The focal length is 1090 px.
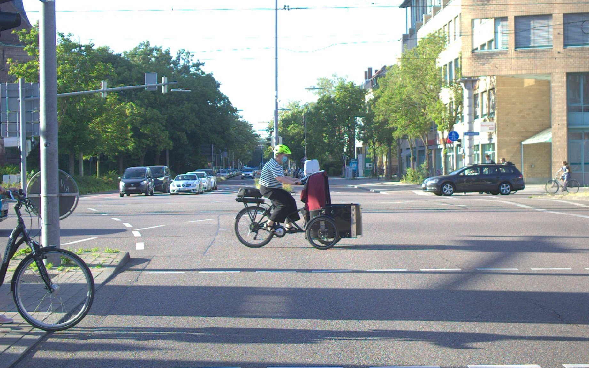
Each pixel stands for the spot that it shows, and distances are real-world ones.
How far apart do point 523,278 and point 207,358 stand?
235 inches

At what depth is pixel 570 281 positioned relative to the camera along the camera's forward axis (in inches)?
511

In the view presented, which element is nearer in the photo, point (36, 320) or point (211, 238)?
point (36, 320)

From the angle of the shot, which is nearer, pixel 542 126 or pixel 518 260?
pixel 518 260

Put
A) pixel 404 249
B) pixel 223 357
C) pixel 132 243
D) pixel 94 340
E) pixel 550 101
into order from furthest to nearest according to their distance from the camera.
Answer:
pixel 550 101 → pixel 132 243 → pixel 404 249 → pixel 94 340 → pixel 223 357

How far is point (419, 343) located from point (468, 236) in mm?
10488

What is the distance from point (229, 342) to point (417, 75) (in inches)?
2755

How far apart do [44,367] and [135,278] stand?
5400 mm

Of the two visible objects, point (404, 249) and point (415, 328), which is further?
point (404, 249)

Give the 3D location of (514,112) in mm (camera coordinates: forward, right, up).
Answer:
(76682, 15424, 4971)

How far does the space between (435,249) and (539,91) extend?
62.4 m

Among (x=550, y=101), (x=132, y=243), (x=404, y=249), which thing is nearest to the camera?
(x=404, y=249)

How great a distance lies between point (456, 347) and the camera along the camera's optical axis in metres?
8.70

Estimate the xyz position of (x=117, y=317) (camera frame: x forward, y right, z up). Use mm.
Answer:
(10118, -1636, -1225)

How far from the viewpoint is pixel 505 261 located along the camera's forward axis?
49.7 feet

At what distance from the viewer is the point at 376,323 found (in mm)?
9795

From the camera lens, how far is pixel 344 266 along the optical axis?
47.7 ft

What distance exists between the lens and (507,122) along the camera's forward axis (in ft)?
252

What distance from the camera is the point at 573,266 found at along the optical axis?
1441 cm

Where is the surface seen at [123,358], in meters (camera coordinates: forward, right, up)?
(8.24, -1.29, -1.31)

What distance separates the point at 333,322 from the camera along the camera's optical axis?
9914 millimetres

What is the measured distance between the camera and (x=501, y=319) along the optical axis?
10.1m

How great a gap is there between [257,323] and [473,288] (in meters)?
3.34
